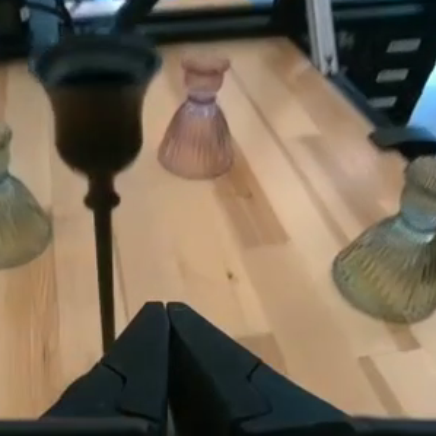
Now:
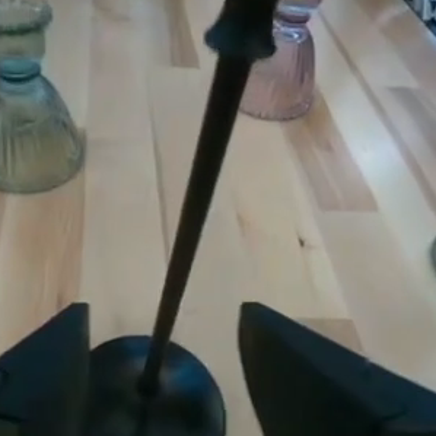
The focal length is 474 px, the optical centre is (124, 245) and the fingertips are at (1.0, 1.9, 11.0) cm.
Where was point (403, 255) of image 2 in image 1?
[311, 276]
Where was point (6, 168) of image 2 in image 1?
out of view
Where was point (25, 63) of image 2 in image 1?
out of view
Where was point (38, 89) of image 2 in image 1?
[9, 187]
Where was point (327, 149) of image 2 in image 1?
[248, 196]
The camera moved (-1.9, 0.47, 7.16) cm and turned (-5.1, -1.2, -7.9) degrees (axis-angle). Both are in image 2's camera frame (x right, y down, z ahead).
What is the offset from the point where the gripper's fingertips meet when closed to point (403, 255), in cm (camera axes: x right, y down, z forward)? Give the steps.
In image 1: (311, 276)
Lens distortion: small
With the camera's turn undone = (311, 276) rotated by (5.1, 1.2, 7.9) degrees = (319, 260)
Shift in x = 319 - 403 = -84 px
Pixels from centre = 319 - 124 = 195 px
Depth = (focal length · move right - pixels from centre · move ahead) / shift = (474 · (-1.9) - 195 · 7.16) / (-84) = (-900.6 - 1396.2) / (-84) = -2296.8 / (-84) = 27.3 cm
Right of the camera ≈ 16.2 cm
Down from the camera ≈ 0.6 cm
Offset = (right, down, depth) - fingertips = (16.2, 0.6, 27.3) - (1.0, 1.9, 11.0) = (15.2, -1.3, 16.3) cm
Between the fingers? no
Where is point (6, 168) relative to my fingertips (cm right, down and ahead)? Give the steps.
In image 1: out of view, so can't triangulate
Estimated depth ≈ 27.9 cm
Right of the camera = (x - centre x) · depth / focal length = (6 - 124) · 27.9 / 474 = -6.9 cm
Down from the camera = (y - centre y) · depth / focal length = (168 - 245) · 27.9 / 474 = -4.5 cm
Offset = (right, down, depth) - fingertips = (-6.9, -4.5, 27.9) - (1.0, 1.9, 11.0) = (-7.9, -6.4, 16.9) cm
Between the fingers? no
